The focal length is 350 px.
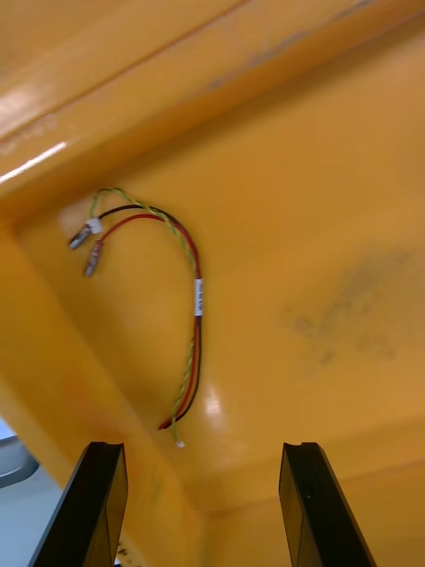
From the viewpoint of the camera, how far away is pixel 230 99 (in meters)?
0.15

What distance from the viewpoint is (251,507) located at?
271 mm

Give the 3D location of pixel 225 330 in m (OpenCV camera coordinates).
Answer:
(0.013, 0.029, 0.216)

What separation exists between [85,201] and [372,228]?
0.513 feet

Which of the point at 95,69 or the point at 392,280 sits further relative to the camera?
the point at 392,280

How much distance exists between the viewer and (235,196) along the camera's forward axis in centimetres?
18.6

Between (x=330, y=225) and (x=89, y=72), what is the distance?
0.14 meters

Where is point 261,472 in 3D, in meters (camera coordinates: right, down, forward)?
(0.042, 0.141, 0.259)

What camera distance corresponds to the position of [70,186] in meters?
0.18

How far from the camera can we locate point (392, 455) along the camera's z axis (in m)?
0.24

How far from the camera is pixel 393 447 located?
0.24m

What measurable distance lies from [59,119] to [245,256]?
11.5cm

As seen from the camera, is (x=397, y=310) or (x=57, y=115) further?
(x=397, y=310)

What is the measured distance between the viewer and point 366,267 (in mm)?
195

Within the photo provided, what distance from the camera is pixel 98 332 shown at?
8.74 inches

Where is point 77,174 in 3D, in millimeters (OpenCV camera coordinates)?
(-57, -48, 155)

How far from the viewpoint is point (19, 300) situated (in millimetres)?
186

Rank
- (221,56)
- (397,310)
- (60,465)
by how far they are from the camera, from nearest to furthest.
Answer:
(221,56), (60,465), (397,310)

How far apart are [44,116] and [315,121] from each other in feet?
0.40

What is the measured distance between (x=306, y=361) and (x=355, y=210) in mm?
97

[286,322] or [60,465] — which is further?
[286,322]

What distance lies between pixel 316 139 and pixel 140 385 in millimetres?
183

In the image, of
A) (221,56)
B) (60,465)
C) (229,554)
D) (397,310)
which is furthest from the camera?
(229,554)
